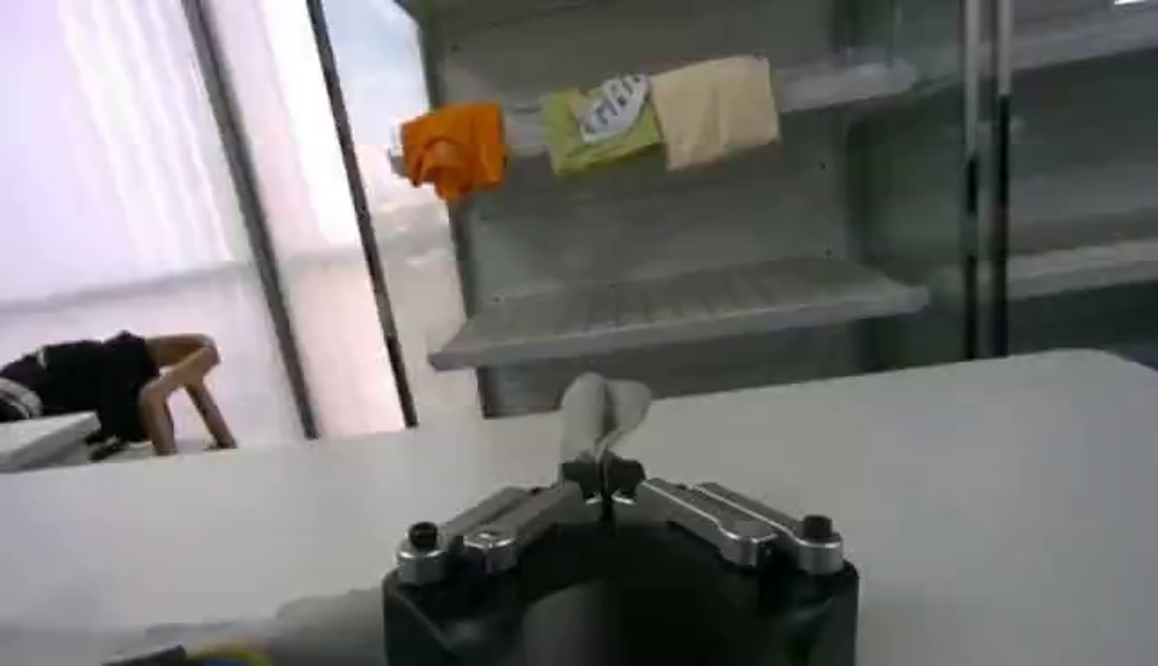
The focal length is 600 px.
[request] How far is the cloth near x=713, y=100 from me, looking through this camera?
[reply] about 984 mm
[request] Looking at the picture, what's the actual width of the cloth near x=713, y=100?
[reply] about 187 mm
